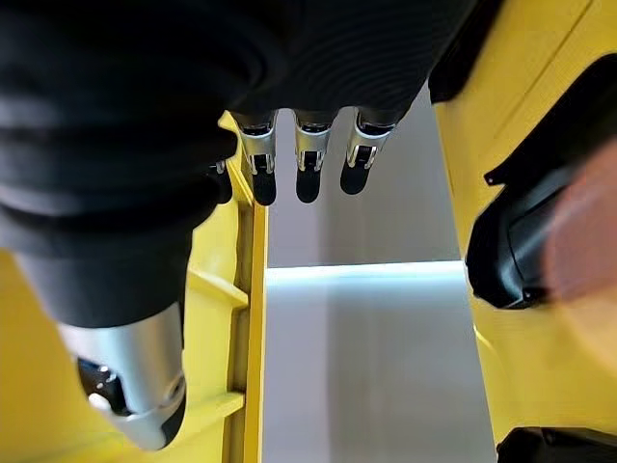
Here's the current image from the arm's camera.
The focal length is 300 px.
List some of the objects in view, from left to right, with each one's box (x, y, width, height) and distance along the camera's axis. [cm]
black plastic part: [77, 358, 54, 59]; 6.9 cm
black plastic part: [162, 392, 24, 55]; 8.5 cm
black plastic part: [253, 171, 24, 35]; 18.6 cm
black plastic part: [296, 166, 25, 38]; 18.4 cm
black plastic part: [466, 54, 151, 255]; 31.9 cm

